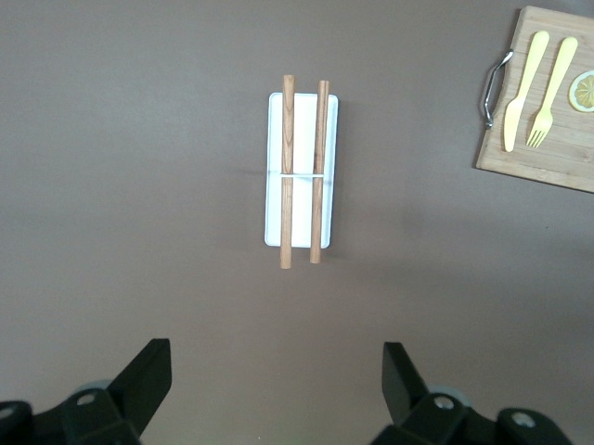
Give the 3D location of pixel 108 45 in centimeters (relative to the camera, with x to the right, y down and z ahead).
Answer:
(-29.2, -27.5, 54.2)

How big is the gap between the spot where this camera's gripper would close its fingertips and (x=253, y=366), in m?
0.506

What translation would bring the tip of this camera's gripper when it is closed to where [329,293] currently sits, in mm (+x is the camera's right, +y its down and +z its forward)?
(61, 51, 443)

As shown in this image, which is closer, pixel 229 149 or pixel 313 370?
pixel 229 149

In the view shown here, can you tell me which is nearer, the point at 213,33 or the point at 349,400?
the point at 213,33

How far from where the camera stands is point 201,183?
22.73 inches

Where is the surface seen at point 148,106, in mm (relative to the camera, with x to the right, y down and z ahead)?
(-237, -188, 557)

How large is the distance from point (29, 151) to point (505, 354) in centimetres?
86.4

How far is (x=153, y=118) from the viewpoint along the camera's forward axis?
0.560 metres

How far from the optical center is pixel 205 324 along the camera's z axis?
0.618m

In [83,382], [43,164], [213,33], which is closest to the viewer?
[213,33]

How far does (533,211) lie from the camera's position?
0.581m

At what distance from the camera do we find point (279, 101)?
0.544 m

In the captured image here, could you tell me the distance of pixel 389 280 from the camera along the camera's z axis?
603 mm

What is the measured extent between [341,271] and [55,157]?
49.7 cm

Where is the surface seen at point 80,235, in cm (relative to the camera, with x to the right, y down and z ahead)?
(-36.5, 1.4, 59.2)

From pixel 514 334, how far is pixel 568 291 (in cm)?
11.4

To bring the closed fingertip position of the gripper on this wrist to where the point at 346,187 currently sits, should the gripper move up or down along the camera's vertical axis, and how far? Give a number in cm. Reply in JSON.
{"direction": "up", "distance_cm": 12.4}

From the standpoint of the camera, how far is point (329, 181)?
0.568 metres

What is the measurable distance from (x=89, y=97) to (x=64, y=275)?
0.297 metres

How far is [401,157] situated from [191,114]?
1.102ft

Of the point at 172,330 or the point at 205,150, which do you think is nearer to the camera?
the point at 205,150

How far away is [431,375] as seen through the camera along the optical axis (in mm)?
631

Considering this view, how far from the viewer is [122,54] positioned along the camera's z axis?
544mm

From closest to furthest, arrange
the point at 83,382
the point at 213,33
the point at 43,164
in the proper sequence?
the point at 213,33 → the point at 43,164 → the point at 83,382

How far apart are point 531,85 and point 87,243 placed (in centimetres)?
74.4

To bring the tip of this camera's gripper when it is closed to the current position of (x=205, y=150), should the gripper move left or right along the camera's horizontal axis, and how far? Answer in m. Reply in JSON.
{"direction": "left", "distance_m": 0.139}
